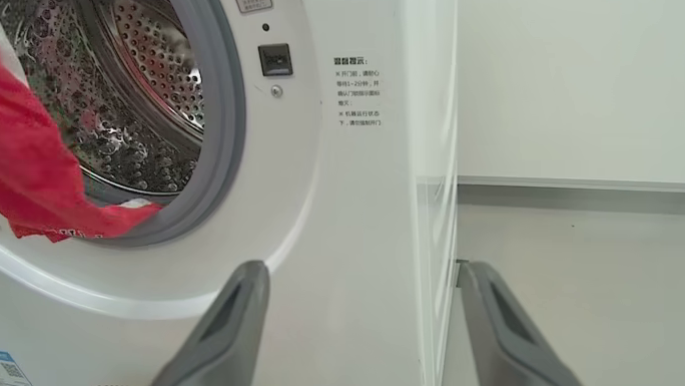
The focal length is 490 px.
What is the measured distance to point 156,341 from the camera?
49.8cm

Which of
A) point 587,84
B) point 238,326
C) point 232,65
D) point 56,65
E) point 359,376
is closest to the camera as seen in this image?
point 238,326

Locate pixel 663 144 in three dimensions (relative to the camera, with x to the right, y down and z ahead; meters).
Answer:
(0.562, -0.085, 0.874)

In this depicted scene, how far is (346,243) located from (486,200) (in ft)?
2.54

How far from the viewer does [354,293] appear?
1.345 feet

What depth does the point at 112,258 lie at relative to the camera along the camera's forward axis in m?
0.49

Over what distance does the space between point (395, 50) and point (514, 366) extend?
26.0 centimetres

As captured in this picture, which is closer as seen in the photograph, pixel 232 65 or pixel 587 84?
pixel 232 65

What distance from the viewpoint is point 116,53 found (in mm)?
827

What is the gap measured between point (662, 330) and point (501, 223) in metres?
0.37

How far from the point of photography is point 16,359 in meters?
0.58

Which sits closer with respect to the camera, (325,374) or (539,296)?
(325,374)

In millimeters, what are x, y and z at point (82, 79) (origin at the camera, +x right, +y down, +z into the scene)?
(-386, -167, 759)

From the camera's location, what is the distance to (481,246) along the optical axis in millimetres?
936

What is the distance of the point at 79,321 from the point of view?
1.687ft

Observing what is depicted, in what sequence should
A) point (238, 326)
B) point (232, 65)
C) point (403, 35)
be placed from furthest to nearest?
point (232, 65), point (403, 35), point (238, 326)

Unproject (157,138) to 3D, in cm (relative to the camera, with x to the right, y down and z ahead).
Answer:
(-29.8, -8.7, 81.4)

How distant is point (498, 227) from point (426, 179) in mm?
644

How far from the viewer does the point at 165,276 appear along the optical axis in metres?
0.48

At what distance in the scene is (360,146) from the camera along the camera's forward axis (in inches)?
13.75

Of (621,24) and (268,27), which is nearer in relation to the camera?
(268,27)

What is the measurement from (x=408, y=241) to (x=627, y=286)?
0.60 m

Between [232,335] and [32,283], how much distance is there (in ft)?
1.74
